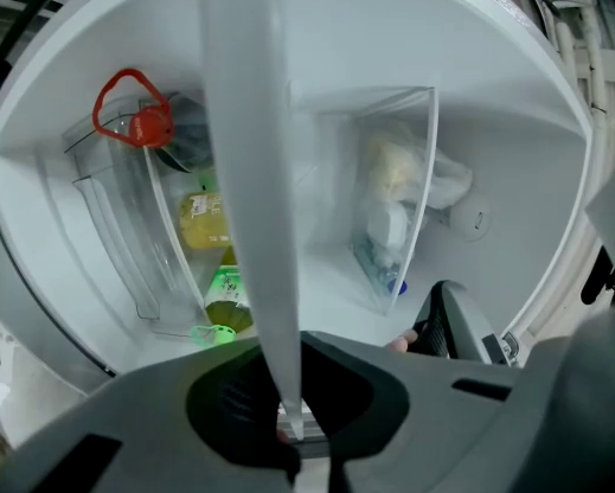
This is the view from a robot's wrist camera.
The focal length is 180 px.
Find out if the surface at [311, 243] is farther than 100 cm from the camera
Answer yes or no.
No
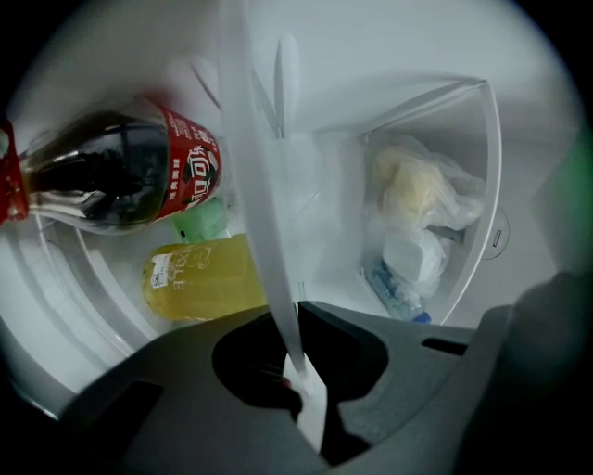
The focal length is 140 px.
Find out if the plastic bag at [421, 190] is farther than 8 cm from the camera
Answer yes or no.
Yes
